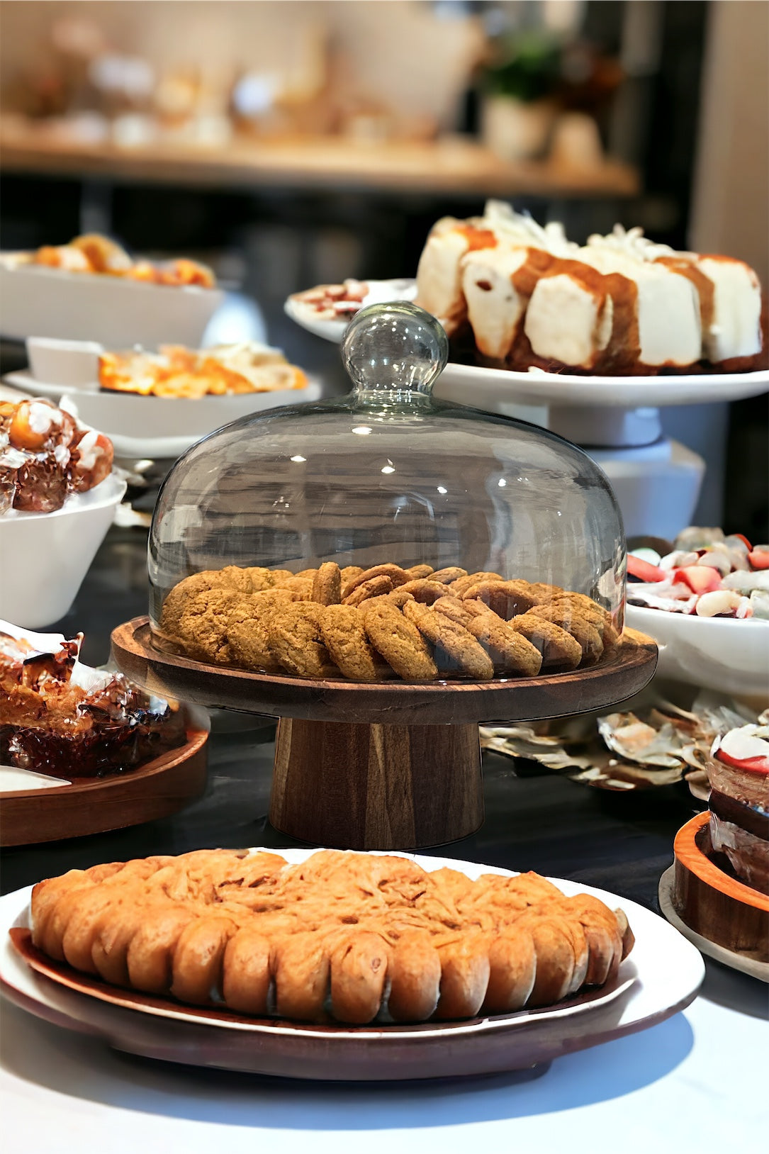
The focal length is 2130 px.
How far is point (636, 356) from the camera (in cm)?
148.9
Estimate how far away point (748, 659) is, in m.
1.267
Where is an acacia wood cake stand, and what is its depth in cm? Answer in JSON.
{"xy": [380, 738], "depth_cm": 114.7}
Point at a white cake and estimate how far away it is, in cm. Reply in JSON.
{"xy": [590, 298], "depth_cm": 147.9}
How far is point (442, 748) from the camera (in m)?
1.164
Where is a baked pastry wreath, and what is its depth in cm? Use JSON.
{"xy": [327, 937], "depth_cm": 92.7}
